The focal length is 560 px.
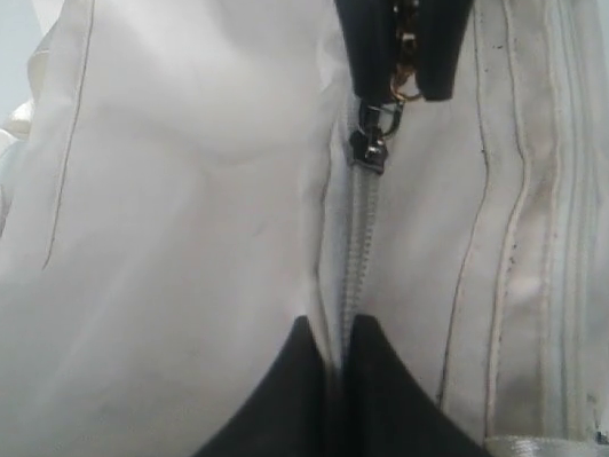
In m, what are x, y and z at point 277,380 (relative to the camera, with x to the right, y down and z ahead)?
(-0.004, 0.024, 0.090)

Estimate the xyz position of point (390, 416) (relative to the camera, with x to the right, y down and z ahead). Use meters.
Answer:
(0.012, 0.026, 0.079)

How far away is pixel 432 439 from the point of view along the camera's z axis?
7.3cm

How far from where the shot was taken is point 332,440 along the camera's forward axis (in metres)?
0.104

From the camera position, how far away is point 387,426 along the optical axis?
0.077 metres

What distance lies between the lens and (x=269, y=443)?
0.241 feet

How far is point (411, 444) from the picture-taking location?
0.237 ft

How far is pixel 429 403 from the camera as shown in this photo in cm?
8.4

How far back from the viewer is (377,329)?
10.9 cm

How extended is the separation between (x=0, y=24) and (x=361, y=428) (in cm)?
61.3

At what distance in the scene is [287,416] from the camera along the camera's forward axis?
0.262ft

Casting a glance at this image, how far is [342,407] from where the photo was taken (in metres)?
0.105

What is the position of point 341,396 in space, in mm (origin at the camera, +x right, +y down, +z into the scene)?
(7, 31, 105)

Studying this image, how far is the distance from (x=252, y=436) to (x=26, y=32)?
56.0 cm
